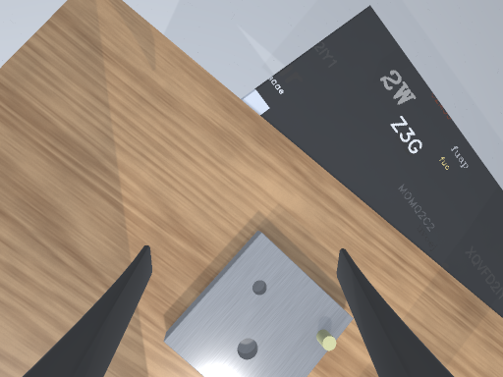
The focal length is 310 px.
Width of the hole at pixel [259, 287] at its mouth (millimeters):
12 millimetres
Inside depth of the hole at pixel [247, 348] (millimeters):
11 millimetres
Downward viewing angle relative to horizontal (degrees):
81 degrees
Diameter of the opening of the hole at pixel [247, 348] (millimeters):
17 millimetres
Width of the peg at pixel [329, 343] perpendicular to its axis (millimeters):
12 millimetres
